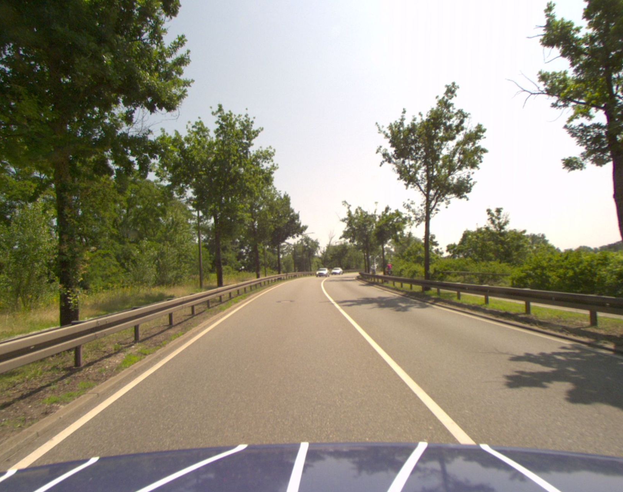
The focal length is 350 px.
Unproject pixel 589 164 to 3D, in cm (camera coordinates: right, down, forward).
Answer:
(534, -155, 695)

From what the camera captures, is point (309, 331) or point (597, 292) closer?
point (309, 331)

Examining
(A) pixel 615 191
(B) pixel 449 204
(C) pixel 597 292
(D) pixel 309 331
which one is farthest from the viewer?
(B) pixel 449 204

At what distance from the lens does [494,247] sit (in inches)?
856

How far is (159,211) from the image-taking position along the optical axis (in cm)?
3686

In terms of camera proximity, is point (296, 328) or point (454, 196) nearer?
point (296, 328)

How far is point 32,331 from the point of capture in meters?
9.66

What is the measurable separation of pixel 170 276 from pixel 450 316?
21.6m

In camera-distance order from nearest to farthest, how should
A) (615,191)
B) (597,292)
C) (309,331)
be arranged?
1. (615,191)
2. (309,331)
3. (597,292)

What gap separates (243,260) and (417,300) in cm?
5384

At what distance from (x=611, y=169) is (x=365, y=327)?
614 cm

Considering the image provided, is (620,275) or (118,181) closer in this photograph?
(118,181)

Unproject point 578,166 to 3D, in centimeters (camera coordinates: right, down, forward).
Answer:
(526, -155, 712)

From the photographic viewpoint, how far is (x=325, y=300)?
1644 centimetres

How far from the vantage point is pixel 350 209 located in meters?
42.9

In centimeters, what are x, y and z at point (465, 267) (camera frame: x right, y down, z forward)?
(1045, 149, 2400)

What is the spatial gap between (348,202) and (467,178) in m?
26.5

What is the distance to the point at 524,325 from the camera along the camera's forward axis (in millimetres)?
8274

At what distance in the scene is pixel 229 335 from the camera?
8.63 metres

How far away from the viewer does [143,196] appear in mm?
33384

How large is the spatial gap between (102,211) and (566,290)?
2837 cm

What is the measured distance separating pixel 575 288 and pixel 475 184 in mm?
6340

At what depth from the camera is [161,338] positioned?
26.9 ft
